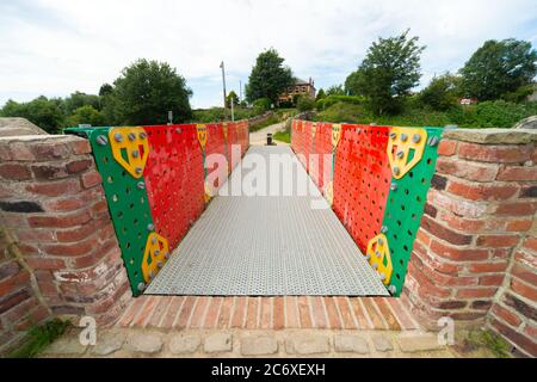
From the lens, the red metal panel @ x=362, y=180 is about 8.3 feet away.
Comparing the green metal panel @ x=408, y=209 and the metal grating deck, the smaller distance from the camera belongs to the green metal panel.
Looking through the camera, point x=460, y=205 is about 4.7 feet away.
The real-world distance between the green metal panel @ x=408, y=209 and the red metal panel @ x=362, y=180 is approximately 2.5 feet.
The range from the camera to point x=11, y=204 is 4.7 feet.
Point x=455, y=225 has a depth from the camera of 4.7 feet.
